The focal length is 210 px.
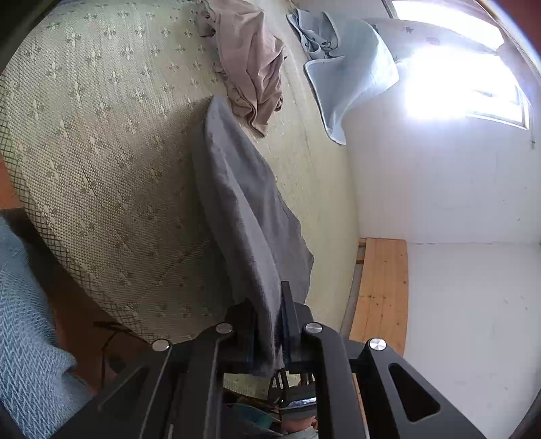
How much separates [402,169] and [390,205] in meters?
0.331

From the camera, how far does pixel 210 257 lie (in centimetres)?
28.4

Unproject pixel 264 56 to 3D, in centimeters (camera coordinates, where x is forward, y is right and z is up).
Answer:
(24.4, -0.3, 28.0)

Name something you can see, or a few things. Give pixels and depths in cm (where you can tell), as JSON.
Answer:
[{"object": "light blue cloth", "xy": [348, 78], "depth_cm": 71.9}, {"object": "pale green patterned bed cover", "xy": [101, 134], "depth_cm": 14.3}, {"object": "white wall", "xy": [439, 186], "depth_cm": 113.5}, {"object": "crumpled beige garment", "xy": [254, 68], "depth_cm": 25.2}, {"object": "blue knitted fabric", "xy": [26, 337]}, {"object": "grey garment", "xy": [243, 202]}]

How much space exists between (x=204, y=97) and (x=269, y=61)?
128mm

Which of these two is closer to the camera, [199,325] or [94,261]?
[94,261]

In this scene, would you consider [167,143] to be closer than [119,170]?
No

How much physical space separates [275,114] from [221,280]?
0.381 meters

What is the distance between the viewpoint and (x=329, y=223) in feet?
2.664

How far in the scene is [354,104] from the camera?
2.876 feet

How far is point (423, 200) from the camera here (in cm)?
127.9

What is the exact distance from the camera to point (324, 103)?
2.461 ft

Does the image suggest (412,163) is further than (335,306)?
Yes

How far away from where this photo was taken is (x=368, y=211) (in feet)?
5.206

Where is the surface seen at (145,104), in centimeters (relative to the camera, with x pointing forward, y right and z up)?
(17.9, -14.2, 15.1)

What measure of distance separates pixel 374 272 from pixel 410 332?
57.0cm

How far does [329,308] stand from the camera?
903mm

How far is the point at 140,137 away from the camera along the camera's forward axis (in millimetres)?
184
